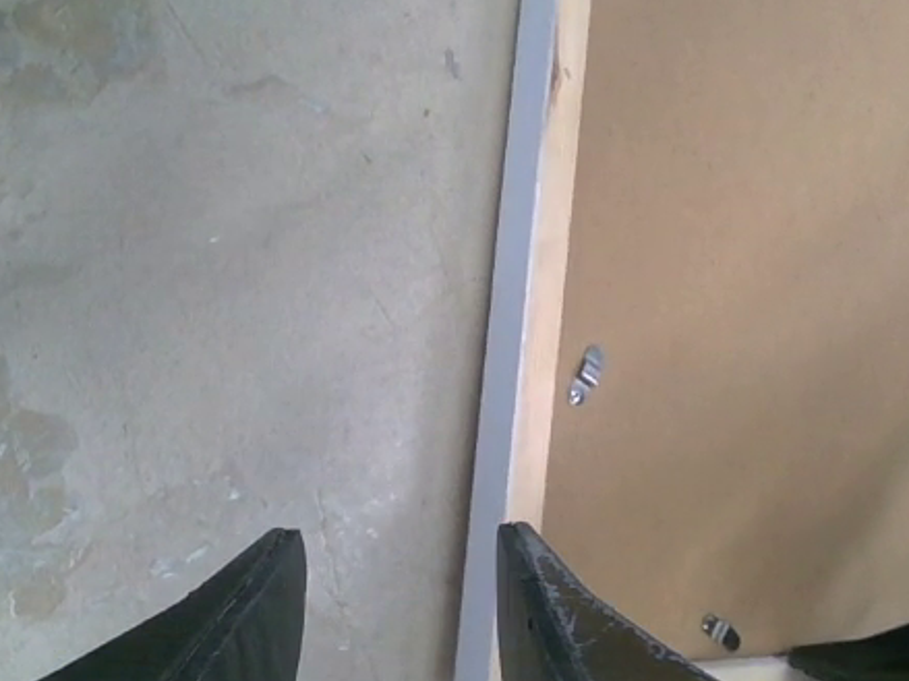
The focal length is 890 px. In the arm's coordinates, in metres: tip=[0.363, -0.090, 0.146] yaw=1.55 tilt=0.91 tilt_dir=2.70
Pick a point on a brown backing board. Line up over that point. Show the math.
Brown backing board: at (833, 456)
Where the gripper would land: (211, 466)
Gap right in the image ≈ 0.273 m
Gap up in the image ≈ -0.007 m
Image right, in the arm's axes = (cos(yaw), sin(yaw)) = (cos(1.55), sin(1.55)) = (0.021, 1.000)
Image up, in the arm's axes = (-sin(yaw), cos(yaw)) = (-1.000, 0.021)
Move = gap right · image right + gap up · image up = 0.273 · (0.021, 1.000) + (-0.007) · (-1.000, 0.021) = (0.013, 0.273) m
Target = tip + move = (0.363, -0.090) + (0.013, 0.273) = (0.376, 0.183) m
Length of the move = √(0.013² + 0.273²) = 0.273 m
Lined up already (within 0.02 m)? 0.273 ≥ 0.02, so no
